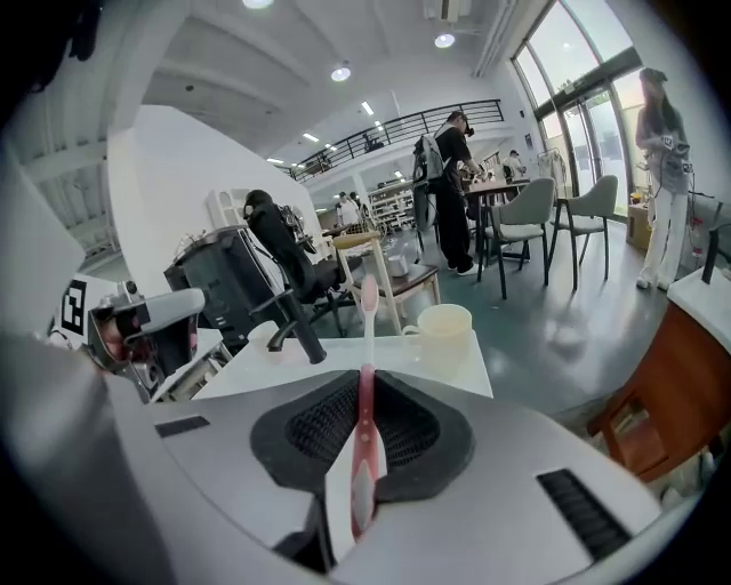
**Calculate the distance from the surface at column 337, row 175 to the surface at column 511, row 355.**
675 cm

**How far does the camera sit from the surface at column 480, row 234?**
113 cm

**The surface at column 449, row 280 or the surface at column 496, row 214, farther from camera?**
The surface at column 449, row 280

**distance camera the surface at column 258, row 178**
280 cm

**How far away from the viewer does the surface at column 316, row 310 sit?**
176 cm

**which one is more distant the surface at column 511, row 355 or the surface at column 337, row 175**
The surface at column 337, row 175

